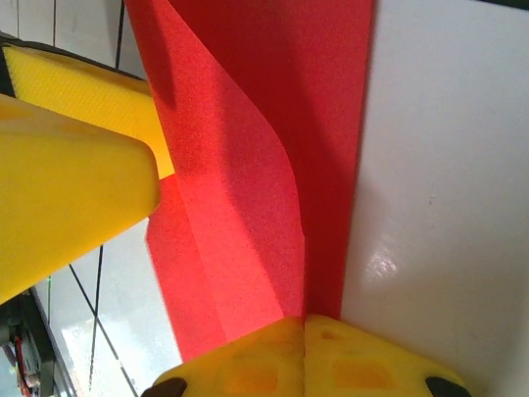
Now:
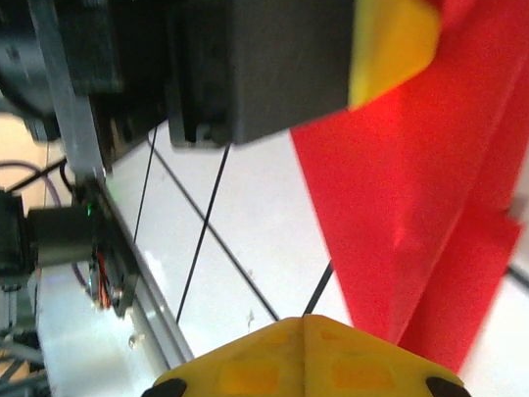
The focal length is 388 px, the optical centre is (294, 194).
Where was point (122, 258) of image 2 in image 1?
[35, 343]
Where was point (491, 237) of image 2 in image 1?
out of view
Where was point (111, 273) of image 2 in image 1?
[29, 360]
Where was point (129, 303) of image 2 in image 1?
[50, 390]
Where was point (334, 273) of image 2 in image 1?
out of view
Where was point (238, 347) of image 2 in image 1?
on the gripper
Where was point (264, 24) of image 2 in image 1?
out of view
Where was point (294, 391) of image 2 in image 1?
on the gripper
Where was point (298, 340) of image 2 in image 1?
on the gripper
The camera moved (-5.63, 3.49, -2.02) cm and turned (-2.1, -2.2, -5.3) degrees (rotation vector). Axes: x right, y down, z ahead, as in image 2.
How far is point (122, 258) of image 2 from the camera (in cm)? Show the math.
Same point in image 1: (35, 343)
Lens distortion: small
Corrected for the turn = (35, 343) rotated by (2.1, 2.2, 5.3) degrees = (47, 301)
Shift in x = 47 - 122 = -75 px
Pixels from centre = 47 - 294 = -247 px
Depth = (focal length × move right - pixels from centre × move ahead) / shift = (388 × (-5.63) - (-247) × (-2.02)) / (-75) = (-2184.44 - 498.94) / (-75) = -2683.38 / (-75) = 35.8 cm
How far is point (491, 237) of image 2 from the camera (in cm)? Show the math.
Same point in image 1: out of view, so can't triangulate
Depth by eye ≈ 11.9 cm
